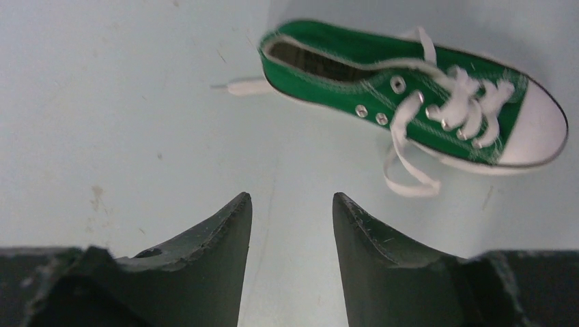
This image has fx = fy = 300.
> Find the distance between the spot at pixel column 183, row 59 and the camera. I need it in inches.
10in
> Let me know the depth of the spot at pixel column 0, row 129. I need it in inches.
11in
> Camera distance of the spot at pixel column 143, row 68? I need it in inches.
10in
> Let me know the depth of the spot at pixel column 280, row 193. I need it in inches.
11in
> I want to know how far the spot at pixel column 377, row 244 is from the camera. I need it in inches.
3in
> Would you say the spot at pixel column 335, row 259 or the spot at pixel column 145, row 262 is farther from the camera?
the spot at pixel column 335, row 259
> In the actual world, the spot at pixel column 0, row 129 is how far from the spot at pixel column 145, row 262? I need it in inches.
12in
